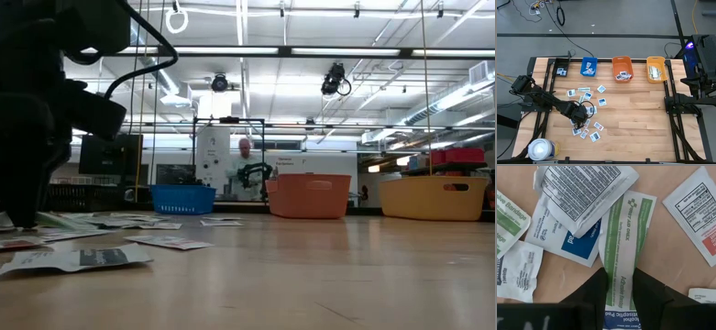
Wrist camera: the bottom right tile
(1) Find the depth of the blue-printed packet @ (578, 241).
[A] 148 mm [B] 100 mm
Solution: B
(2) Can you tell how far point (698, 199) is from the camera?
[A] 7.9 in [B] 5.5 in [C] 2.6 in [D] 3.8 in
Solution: D
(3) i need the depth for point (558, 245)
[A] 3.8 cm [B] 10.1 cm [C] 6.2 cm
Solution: B
